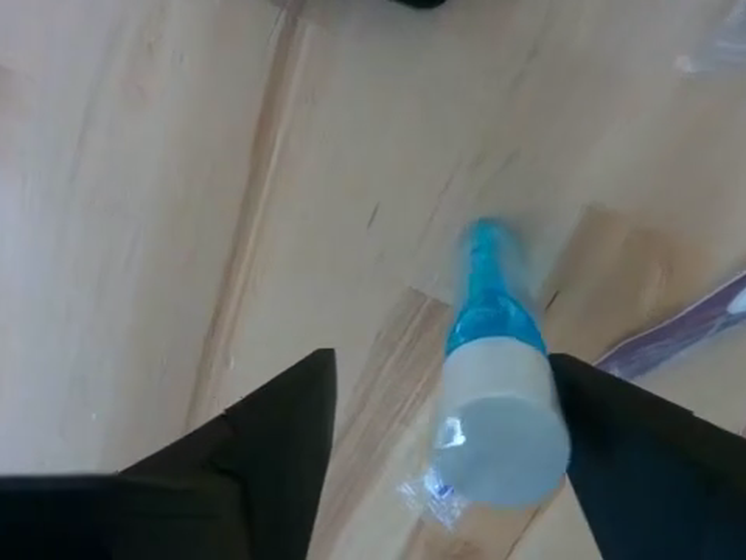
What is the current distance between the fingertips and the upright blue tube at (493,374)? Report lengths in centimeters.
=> Around 2.8 cm, I'd say.
